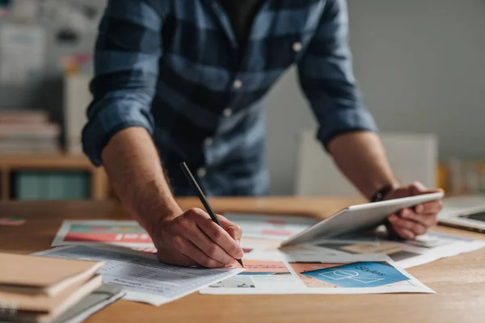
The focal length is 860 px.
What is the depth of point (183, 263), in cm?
114.4
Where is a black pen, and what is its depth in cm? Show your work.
Pixel: (202, 197)
Endpoints: (181, 162), (243, 266)
Size in pixels = sqrt((243 - 181)**2 + (266 - 162)**2) = 121 px
Actual size ~ 16.3 cm
Depth = focal length * actual size / size in pixels = 860 * 16.3 / 121 = 115.9 cm
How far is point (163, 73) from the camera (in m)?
1.659
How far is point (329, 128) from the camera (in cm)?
168.5
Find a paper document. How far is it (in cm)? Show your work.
Pixel: (320, 276)
Endpoints: (200, 291), (430, 289)
Size in pixels = sqrt((430 - 200)**2 + (291 - 289)**2) = 230 px
Actual size ~ 29.8 cm
Depth = focal length * actual size / size in pixels = 860 * 29.8 / 230 = 111.4 cm
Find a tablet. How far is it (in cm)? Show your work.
Pixel: (357, 218)
Endpoints: (281, 244), (441, 192)
Size in pixels = sqrt((441 - 281)**2 + (244 - 192)**2) = 168 px
Actual size ~ 25.1 cm
Depth = focal length * actual size / size in pixels = 860 * 25.1 / 168 = 128.5 cm
